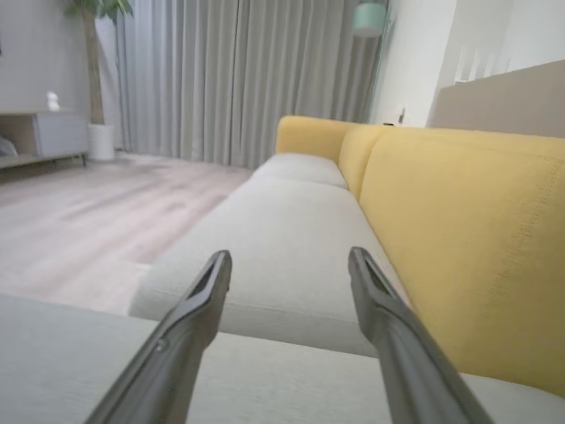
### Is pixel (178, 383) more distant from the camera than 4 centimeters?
yep

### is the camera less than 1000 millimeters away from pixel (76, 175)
nope

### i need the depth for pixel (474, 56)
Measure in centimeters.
142.0 centimeters

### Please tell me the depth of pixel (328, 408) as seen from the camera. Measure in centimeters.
28.2 centimeters

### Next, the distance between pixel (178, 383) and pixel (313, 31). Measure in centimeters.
373.7 centimeters

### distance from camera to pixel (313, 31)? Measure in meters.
3.227 meters

